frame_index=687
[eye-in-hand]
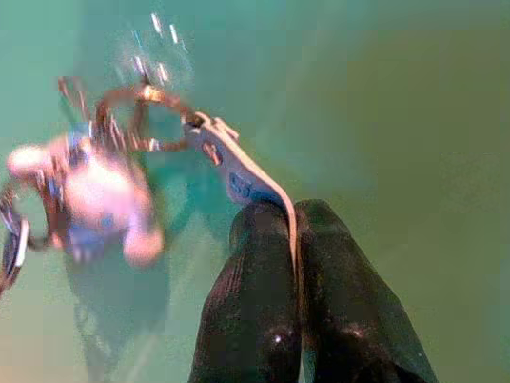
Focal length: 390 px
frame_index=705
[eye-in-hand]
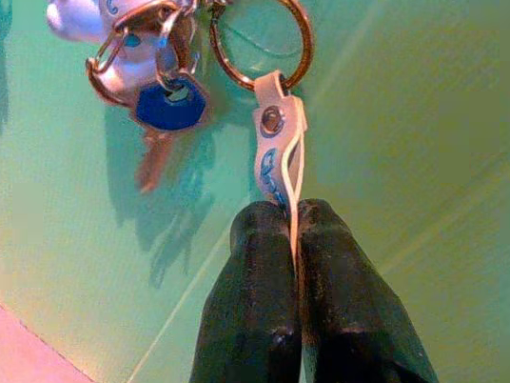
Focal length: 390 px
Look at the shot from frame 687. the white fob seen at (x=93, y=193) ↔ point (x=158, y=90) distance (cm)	3.6
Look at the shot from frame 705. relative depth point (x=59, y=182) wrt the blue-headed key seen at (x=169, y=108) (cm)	7.4
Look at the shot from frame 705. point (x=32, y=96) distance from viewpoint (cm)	16.2
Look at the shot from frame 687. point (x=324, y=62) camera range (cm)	8.9
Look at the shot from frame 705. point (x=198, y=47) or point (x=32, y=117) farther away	point (x=32, y=117)
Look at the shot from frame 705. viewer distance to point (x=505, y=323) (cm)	12.4
